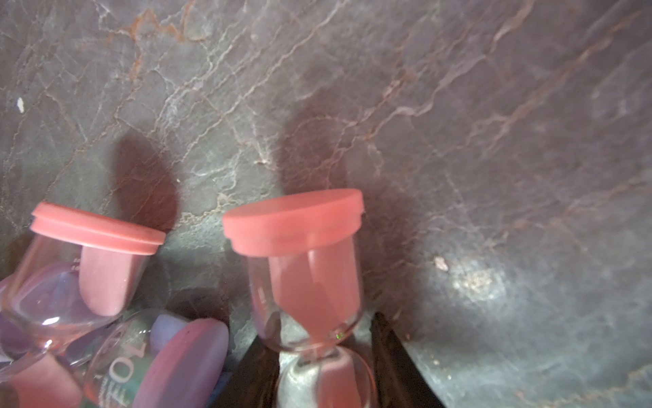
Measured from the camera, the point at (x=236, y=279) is 4.4 inches away.
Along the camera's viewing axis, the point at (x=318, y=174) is 3.7 inches out.
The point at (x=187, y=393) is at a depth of 3.7 inches.
